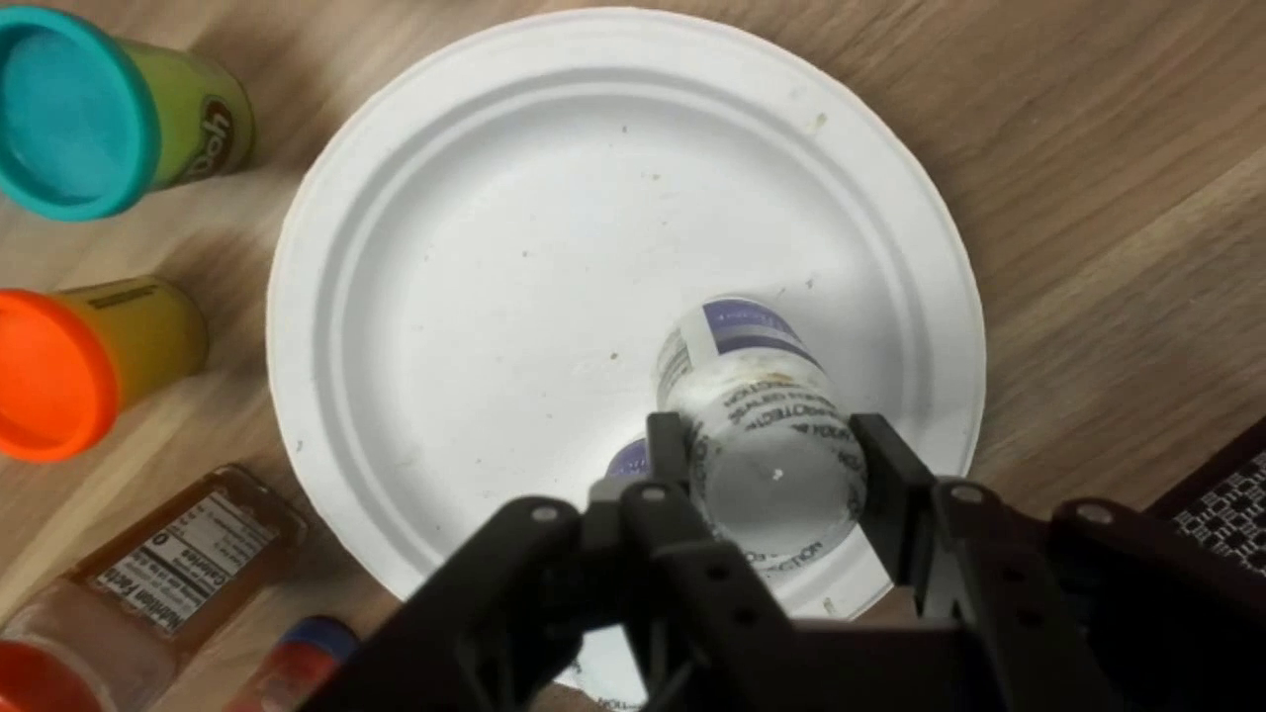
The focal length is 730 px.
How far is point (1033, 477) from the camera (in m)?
0.235
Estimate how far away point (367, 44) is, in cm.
21.9
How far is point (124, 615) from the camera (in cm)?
20.7
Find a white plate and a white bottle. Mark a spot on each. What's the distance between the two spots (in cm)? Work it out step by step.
White plate: pixel (613, 166), depth ≈ 21.6 cm
White bottle: pixel (745, 384), depth ≈ 16.2 cm
Difference in the image plane ≈ 7.0 cm
Depth difference = 21.6 − 16.2 = 5.4 cm
Straight-line distance = √(difference in the image plane² + depth difference²) = √(7.0² + 5.4²) = 8.8 cm
